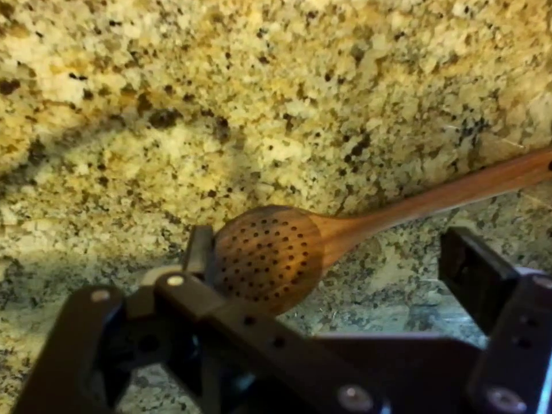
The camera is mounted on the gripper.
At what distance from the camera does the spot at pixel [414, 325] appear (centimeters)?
36.3cm.
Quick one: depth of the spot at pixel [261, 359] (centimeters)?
8.1cm.
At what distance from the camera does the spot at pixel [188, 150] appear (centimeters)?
25.3cm.
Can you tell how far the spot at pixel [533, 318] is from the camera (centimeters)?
9.7cm.
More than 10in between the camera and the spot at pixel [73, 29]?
No.
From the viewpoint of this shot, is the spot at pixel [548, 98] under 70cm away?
Yes.
